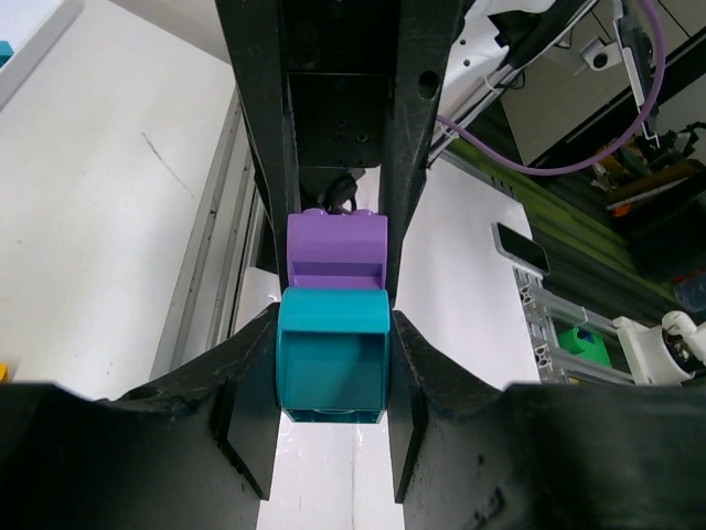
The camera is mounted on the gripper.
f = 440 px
> How much farther away does pixel (692, 263) sit than pixel (539, 40) (mm)? A rough figure will do.
It's 3065 mm deeper.
> Please report the distance between the lens and pixel (15, 225). In mm, please. A rough figure will do.
383 mm or so.
> Which one is closer to the lens, pixel (520, 116) or pixel (252, 276), in this image?
It's pixel (252, 276).
> Camera-to-pixel (114, 287) range (mm)? A rough figure will do.
404 mm from the camera.
> depth from camera for pixel (346, 254)
In mm, please. A rough figure will do.
Roughly 135 mm from the viewpoint.
> So how far is pixel (346, 254) from pixel (692, 263) (mm)? A rough figure will do.
Roughly 4365 mm.
